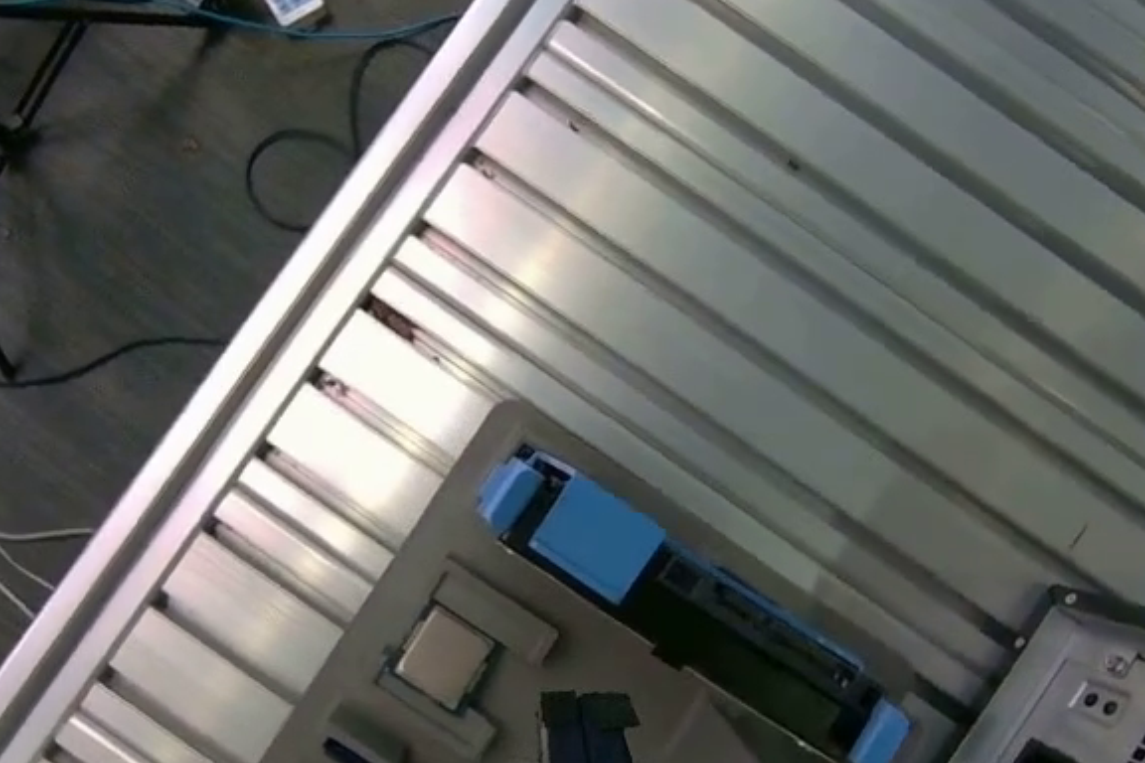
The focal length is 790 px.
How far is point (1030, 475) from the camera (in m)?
0.35
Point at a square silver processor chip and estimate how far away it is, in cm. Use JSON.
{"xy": [444, 656], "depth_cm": 32.7}
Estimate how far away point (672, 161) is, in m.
0.35
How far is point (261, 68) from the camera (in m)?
1.20
